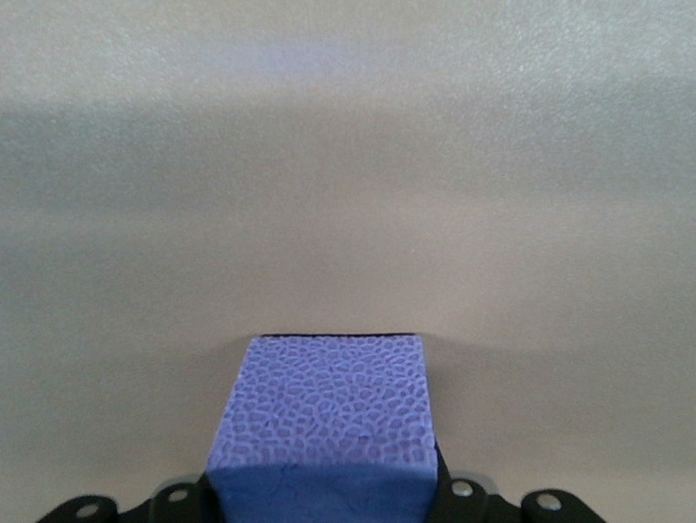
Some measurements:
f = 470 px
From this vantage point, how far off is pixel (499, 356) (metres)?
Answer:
0.168 m from the camera.
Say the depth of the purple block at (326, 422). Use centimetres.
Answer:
Roughly 12.5 cm from the viewpoint.
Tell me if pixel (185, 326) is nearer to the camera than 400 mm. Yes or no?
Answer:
Yes.
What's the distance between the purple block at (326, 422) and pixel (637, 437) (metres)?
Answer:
My estimate is 0.131 m.
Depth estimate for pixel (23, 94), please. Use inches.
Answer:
Roughly 5.8 in from the viewpoint.
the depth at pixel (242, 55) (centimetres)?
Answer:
It's 14.1 cm away.
